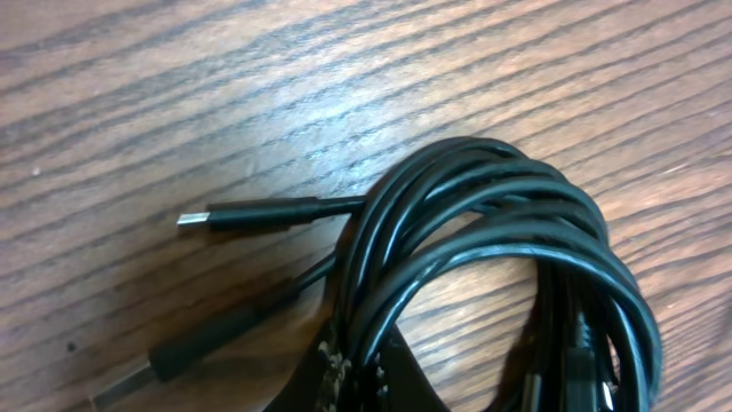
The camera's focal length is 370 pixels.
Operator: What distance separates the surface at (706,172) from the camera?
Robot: 14.5 cm.
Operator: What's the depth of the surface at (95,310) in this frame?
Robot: 9.6 cm.
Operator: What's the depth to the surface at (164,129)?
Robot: 10.2 cm.
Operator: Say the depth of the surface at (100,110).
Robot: 9.9 cm.
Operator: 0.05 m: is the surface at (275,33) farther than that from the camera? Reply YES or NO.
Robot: YES.
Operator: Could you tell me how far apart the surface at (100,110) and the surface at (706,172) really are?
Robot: 21.1 cm.
